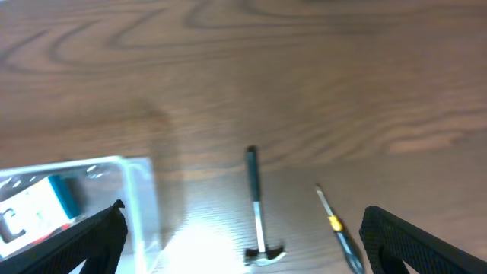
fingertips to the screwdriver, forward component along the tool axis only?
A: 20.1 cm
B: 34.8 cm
A
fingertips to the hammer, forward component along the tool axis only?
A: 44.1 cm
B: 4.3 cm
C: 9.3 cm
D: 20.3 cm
D
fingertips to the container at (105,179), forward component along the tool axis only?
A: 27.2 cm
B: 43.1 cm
A
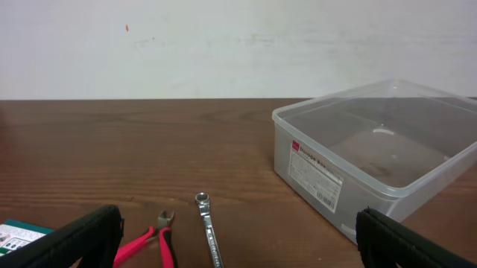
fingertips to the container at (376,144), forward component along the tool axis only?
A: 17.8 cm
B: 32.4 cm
B
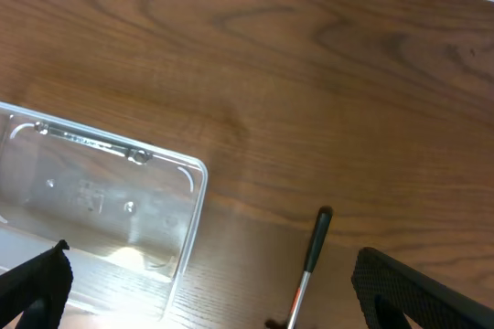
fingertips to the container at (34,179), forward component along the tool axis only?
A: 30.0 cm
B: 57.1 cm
A
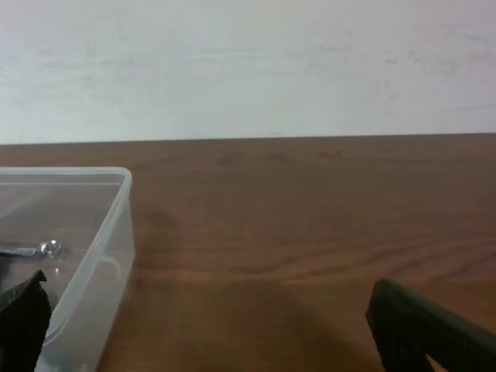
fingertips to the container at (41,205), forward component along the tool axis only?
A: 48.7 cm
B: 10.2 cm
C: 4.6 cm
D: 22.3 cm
D
